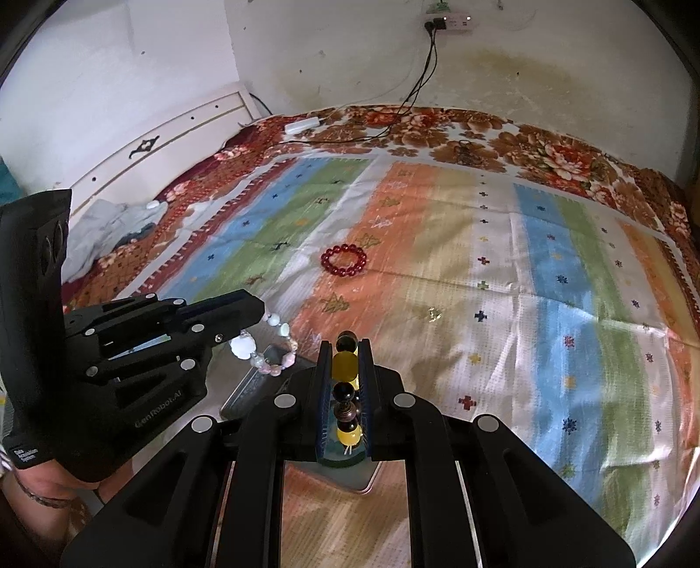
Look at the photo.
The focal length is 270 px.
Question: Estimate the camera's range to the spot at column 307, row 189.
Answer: about 0.603 m

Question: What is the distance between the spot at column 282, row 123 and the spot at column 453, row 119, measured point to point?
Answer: about 0.688 m

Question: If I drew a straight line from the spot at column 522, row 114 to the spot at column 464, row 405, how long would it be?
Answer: about 1.001 m

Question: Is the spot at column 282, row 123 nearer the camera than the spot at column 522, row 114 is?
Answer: no

